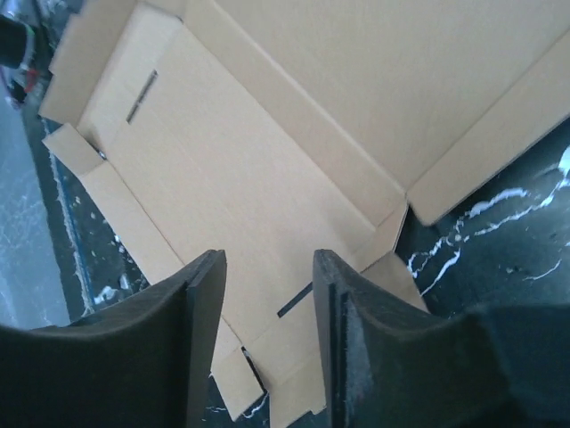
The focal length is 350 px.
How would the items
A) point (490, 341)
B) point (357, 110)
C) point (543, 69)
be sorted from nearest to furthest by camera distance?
1. point (490, 341)
2. point (543, 69)
3. point (357, 110)

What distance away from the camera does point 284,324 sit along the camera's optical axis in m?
0.23

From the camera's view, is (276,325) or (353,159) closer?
(353,159)

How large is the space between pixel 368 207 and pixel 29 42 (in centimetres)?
52.0

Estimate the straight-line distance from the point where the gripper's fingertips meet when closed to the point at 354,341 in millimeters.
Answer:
74

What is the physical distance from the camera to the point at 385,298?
0.295 ft

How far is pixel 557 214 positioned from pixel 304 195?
0.434 ft

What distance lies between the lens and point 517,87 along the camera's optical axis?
0.16 m

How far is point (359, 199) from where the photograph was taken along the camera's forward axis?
0.21 meters

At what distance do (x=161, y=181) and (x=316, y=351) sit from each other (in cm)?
18.4

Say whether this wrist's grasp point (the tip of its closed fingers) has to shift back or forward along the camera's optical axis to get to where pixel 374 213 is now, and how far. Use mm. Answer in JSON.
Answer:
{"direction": "forward", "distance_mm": 54}

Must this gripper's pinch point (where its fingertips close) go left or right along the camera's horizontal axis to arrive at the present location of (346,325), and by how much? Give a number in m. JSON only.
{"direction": "right", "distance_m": 0.024}

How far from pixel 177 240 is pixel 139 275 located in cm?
7.5

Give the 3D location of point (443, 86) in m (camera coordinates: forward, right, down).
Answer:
(0.181, 0.082, -0.068)

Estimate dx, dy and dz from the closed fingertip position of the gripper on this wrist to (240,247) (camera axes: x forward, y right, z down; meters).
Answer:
(0.106, -0.024, 0.005)

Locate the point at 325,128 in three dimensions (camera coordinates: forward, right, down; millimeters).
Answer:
(219, 25, -55)

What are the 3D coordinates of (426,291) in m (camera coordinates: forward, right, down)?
(0.186, 0.075, 0.039)

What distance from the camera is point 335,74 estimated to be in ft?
0.70

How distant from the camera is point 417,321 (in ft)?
0.23

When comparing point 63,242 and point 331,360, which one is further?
point 63,242

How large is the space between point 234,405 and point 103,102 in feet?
0.95

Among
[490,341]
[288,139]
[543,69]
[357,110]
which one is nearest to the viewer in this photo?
[490,341]

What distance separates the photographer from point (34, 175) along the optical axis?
1.564 ft

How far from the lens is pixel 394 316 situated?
0.245 feet

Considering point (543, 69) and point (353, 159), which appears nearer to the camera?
point (543, 69)

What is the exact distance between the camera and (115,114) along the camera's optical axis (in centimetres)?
32.0
